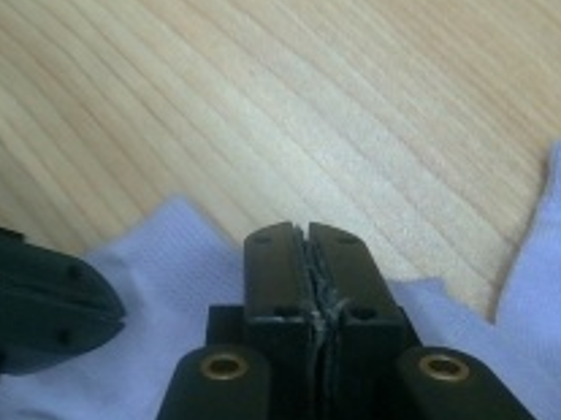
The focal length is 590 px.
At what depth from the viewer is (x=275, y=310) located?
0.255 feet

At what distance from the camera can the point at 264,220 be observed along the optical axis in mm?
129

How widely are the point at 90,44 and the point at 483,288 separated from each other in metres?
0.11

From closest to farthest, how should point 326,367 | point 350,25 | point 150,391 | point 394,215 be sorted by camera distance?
point 326,367
point 150,391
point 394,215
point 350,25

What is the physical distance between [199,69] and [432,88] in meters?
0.06

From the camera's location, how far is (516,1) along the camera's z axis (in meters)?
0.15

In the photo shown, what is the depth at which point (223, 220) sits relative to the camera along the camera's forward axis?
0.13 meters

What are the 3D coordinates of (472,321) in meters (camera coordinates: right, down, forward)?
(0.037, 0.022, 0.116)

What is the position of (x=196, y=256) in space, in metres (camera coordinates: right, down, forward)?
(-0.017, 0.009, 0.116)

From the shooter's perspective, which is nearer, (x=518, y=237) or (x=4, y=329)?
(x=4, y=329)

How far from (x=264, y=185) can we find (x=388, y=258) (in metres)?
0.03

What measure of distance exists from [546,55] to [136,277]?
0.11 metres

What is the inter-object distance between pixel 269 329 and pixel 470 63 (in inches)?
3.85

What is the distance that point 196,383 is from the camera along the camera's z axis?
6.6 cm

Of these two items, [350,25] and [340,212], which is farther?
[350,25]

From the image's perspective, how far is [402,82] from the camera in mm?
144

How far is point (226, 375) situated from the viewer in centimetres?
6.9

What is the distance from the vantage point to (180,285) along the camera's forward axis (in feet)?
0.38

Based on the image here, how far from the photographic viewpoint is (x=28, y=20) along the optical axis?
154 millimetres

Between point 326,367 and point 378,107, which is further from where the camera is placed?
point 378,107

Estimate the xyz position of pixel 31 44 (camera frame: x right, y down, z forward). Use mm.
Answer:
(-64, -42, 150)

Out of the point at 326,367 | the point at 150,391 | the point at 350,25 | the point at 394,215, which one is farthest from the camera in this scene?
the point at 350,25

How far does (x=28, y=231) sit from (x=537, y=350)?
4.26 inches
